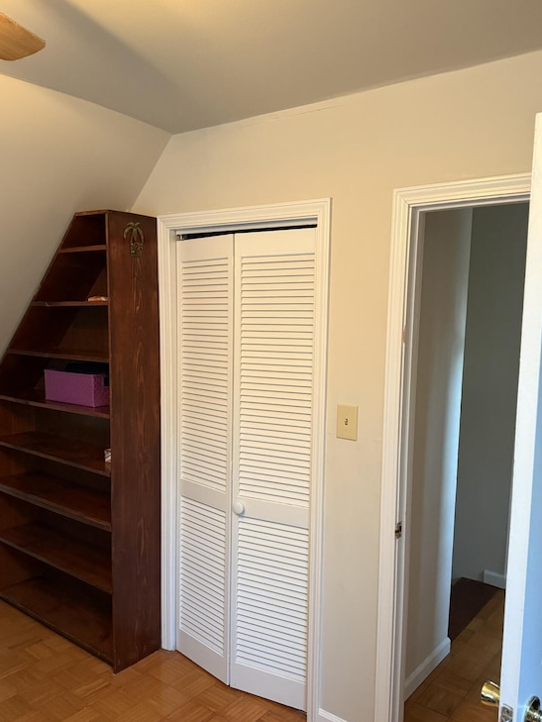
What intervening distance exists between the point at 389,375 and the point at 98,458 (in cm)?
160

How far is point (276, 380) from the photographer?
2.38 m

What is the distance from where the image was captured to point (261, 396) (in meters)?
2.42

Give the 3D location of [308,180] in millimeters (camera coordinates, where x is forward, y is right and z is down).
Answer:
(2222, 138, -658)

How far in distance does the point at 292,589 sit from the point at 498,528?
171 centimetres

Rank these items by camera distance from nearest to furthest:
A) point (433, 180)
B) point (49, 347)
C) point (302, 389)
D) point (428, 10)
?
point (428, 10) → point (433, 180) → point (302, 389) → point (49, 347)

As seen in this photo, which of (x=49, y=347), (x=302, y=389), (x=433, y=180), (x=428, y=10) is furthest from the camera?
(x=49, y=347)

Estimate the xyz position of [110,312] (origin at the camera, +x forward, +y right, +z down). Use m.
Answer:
(2.56, -0.68, -0.20)

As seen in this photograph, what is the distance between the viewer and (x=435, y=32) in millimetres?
1640

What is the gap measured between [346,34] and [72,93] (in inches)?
40.7

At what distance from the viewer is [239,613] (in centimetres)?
254

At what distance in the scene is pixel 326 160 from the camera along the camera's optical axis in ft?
7.12

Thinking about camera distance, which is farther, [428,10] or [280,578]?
[280,578]

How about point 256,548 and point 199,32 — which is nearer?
point 199,32

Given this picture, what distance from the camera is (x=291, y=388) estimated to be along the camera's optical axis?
7.67ft

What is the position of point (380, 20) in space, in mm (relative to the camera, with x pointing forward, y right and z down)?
(1598, 288, -889)

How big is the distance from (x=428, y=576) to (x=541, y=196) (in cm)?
208

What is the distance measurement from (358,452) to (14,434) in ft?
7.29

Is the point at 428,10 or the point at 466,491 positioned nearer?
the point at 428,10

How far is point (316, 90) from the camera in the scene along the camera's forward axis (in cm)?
207

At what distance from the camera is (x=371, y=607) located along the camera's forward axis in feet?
7.02

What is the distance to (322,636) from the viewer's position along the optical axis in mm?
2286

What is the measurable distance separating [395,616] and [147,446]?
1308 mm
